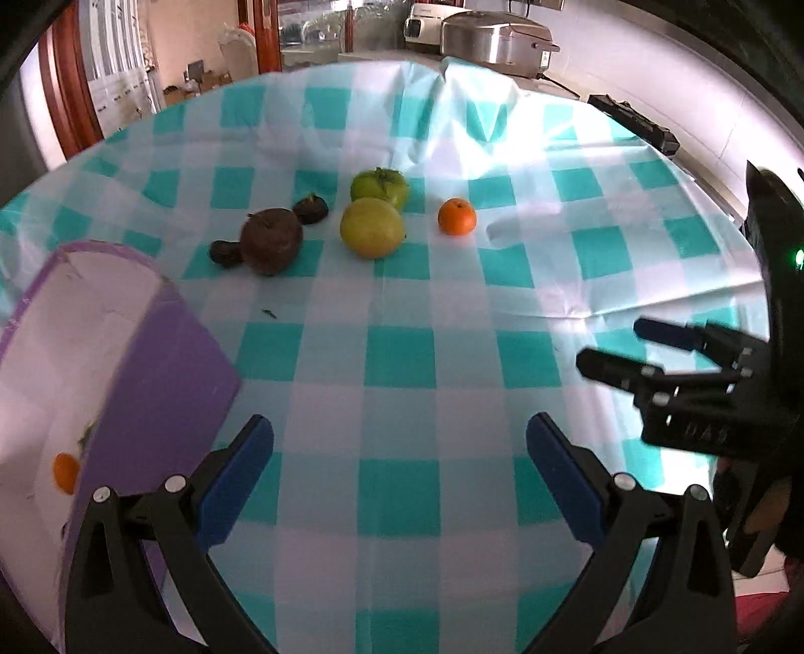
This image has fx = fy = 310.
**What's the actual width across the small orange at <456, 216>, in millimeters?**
Looks like 44 mm.

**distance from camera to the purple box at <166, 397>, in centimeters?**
The depth is 14.0 cm.

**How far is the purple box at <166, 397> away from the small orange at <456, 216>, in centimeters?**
Just about 31.3 cm.

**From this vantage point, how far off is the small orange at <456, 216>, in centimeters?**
Around 31.9 cm.

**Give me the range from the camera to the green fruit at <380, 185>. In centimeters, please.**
Roughly 30.6 cm from the viewpoint.

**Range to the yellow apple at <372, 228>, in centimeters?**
Depth: 28.0 cm.

